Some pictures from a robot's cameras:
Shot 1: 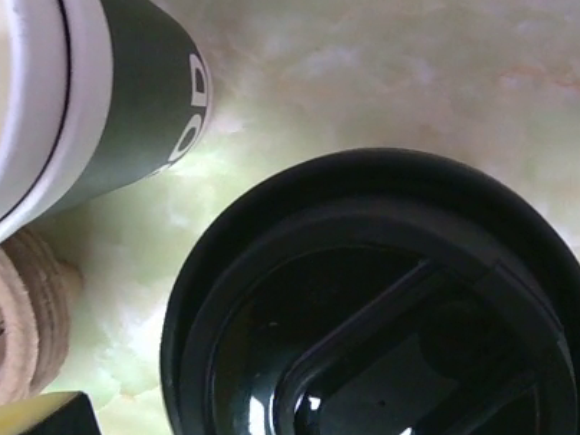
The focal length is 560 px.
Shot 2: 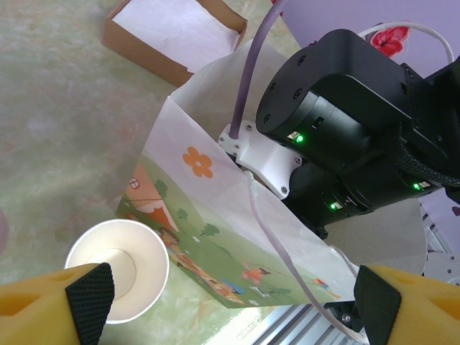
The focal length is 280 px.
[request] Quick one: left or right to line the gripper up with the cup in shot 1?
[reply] Left
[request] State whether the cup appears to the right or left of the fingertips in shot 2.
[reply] Left
